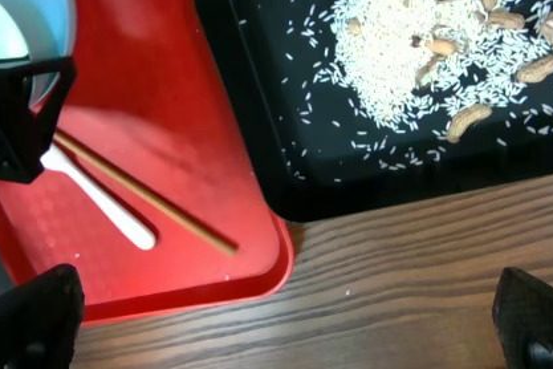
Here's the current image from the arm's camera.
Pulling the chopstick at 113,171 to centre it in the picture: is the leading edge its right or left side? right
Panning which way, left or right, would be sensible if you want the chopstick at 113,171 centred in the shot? left
